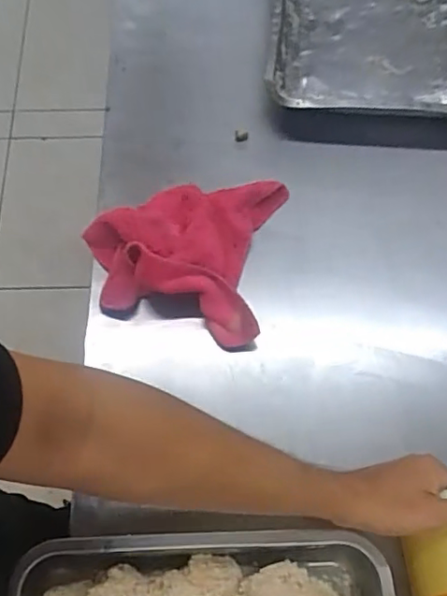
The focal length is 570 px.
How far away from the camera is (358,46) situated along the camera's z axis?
30.09 inches

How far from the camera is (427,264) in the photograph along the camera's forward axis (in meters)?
0.64

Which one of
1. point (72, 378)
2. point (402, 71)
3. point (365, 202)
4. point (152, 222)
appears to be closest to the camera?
point (72, 378)

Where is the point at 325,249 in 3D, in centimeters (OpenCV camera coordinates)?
(11.4, -5.4, 64.3)

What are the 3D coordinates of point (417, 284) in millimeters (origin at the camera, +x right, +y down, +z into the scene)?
(213, -14, 635)

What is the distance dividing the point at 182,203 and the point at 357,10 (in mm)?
406

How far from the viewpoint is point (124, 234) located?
1.942ft

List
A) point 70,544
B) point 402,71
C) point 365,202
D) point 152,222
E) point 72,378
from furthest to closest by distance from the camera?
point 402,71 → point 365,202 → point 152,222 → point 70,544 → point 72,378

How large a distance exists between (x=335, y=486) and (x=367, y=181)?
0.37m

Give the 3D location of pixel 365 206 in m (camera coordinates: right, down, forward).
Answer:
(0.160, -0.104, 0.654)

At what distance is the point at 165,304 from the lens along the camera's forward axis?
59.3 cm

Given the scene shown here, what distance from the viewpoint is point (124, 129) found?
0.70 meters

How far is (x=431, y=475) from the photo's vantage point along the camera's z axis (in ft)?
1.46

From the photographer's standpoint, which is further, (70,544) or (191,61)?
(191,61)

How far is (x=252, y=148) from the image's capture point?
691 mm

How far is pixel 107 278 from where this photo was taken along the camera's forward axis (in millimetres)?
606

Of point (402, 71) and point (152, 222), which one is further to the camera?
point (402, 71)

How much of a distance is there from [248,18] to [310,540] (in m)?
0.68

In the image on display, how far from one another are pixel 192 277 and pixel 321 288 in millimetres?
155

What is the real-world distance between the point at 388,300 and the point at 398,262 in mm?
45

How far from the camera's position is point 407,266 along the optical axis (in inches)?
25.16

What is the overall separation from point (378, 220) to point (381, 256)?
4.2cm

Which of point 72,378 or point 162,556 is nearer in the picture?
point 72,378
